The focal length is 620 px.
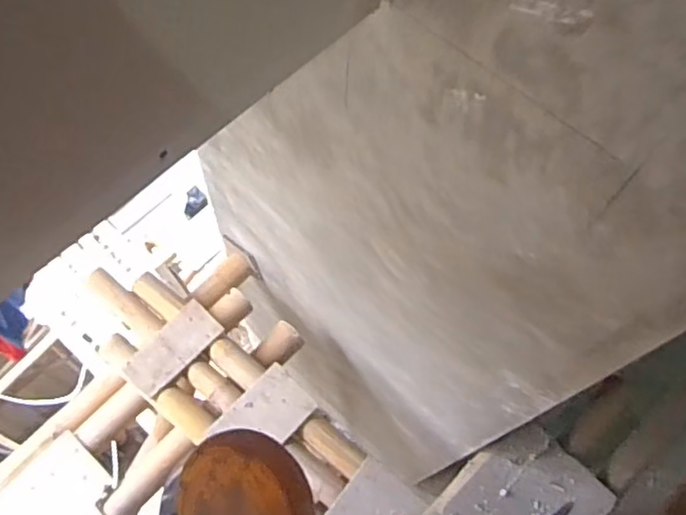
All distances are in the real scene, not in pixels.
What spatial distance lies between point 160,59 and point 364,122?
0.401 m

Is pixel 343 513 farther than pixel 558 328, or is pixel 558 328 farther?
pixel 343 513

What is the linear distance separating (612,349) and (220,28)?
614mm

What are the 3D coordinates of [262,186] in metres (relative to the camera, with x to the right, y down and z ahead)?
(-0.175, -0.153, 1.348)

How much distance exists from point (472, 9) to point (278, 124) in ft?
1.681

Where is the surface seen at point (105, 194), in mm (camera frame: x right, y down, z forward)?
(-192, -51, 497)

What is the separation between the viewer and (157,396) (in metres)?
1.626

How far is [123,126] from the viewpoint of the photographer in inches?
18.89

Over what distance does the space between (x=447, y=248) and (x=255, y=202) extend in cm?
68.1

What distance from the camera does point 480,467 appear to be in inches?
60.00

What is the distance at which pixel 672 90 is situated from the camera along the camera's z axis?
1.572 ft

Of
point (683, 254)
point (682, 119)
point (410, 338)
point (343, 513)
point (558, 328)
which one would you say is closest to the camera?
point (682, 119)

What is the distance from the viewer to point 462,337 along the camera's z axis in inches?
44.67

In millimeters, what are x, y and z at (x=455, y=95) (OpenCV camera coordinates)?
(119, -172, 665)

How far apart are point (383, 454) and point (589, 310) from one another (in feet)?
5.874

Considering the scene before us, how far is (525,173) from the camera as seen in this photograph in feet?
2.193

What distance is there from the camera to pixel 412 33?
0.650 meters

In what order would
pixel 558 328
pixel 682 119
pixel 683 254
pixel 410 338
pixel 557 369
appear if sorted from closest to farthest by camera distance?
pixel 682 119 → pixel 683 254 → pixel 558 328 → pixel 557 369 → pixel 410 338

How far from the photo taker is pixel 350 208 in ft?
3.569

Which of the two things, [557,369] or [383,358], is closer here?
[557,369]

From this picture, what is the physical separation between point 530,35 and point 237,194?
1084mm

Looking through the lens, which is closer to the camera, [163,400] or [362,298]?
[362,298]

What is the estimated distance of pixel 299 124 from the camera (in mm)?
974
